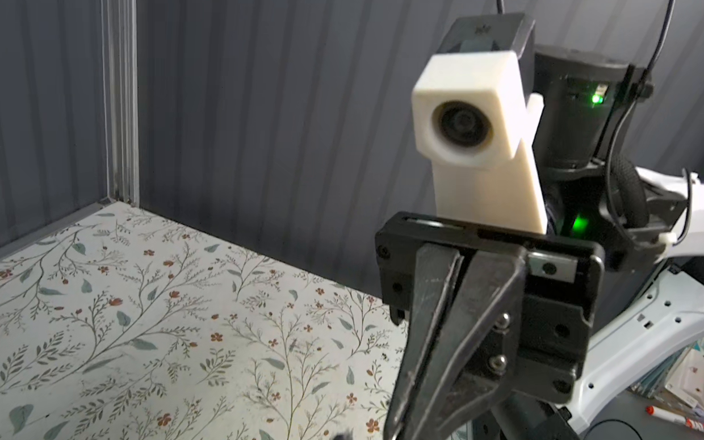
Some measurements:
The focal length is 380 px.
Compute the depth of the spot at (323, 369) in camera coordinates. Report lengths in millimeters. Around 557 millimeters
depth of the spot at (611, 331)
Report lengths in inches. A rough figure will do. Around 16 inches
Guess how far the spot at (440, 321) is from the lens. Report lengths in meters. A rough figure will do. Around 0.15 meters
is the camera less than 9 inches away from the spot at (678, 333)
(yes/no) No
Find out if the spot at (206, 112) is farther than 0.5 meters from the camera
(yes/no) Yes
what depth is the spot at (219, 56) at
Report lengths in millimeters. Around 678 millimeters
